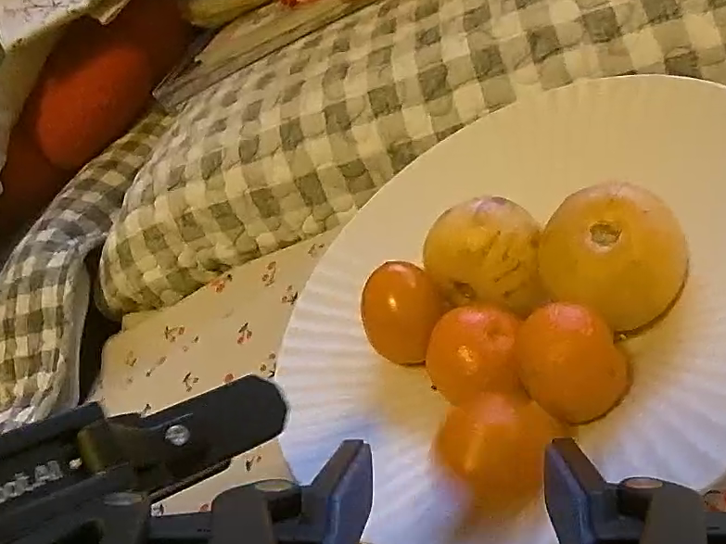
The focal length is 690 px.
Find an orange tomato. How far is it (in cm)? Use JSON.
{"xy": [401, 298], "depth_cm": 25.0}
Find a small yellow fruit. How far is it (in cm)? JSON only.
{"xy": [611, 248], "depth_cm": 21.6}
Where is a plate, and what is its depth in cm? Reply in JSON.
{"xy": [719, 370], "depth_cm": 19.2}
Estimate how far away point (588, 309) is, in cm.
20.8
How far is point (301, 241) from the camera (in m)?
0.401
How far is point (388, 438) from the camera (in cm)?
23.7
